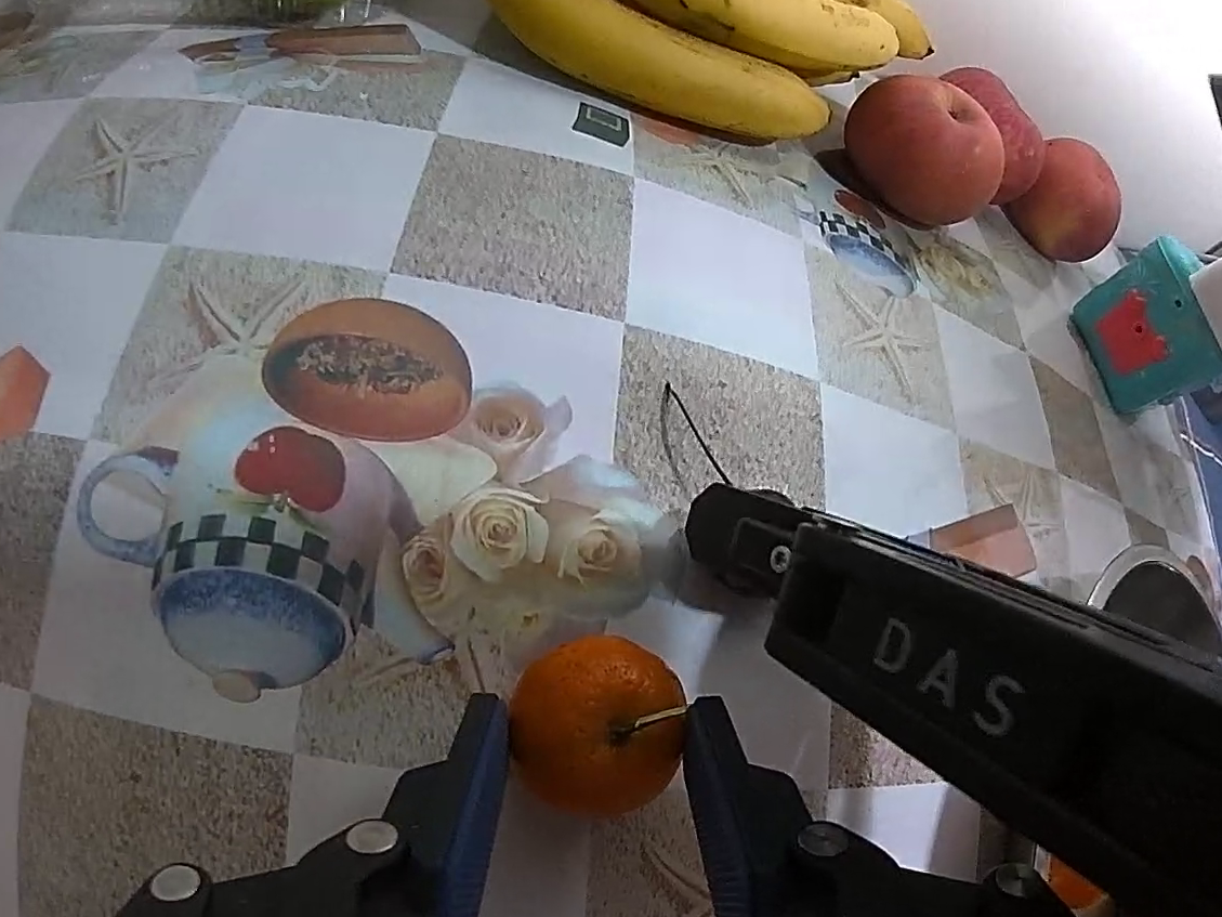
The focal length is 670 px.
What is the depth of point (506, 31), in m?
0.216
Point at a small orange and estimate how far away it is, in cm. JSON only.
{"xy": [596, 725], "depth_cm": 11.6}
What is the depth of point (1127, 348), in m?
0.264
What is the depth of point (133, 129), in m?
0.149
